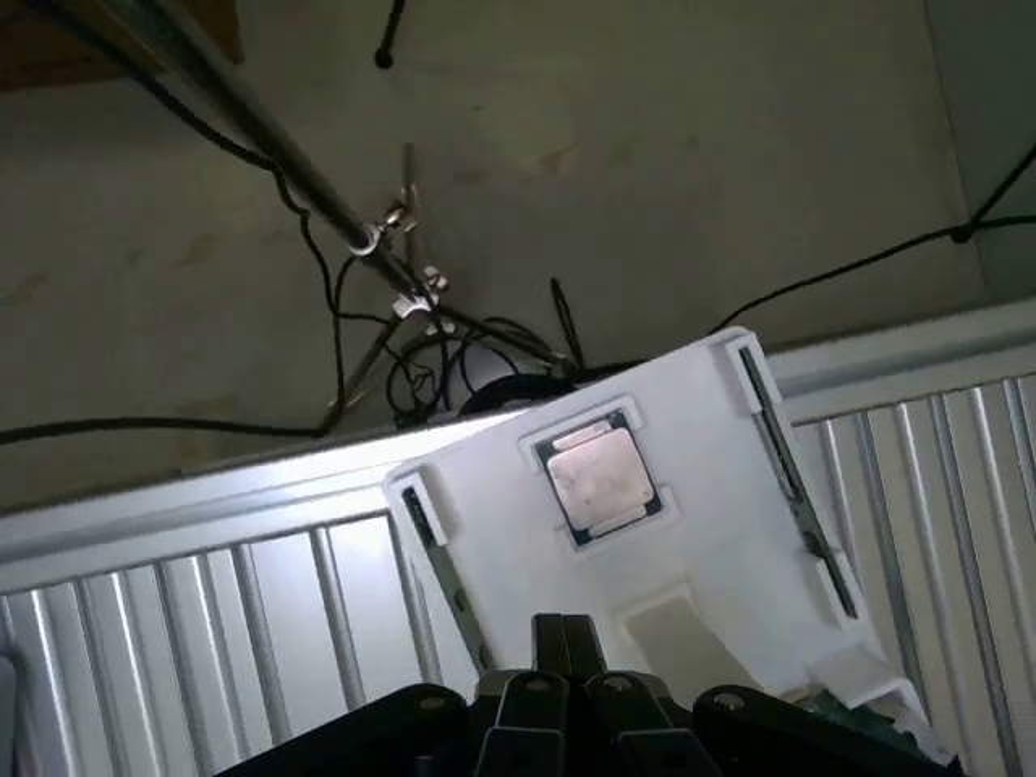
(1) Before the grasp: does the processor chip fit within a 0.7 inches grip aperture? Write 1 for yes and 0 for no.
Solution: 0
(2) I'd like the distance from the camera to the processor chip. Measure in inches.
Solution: 11.7 inches
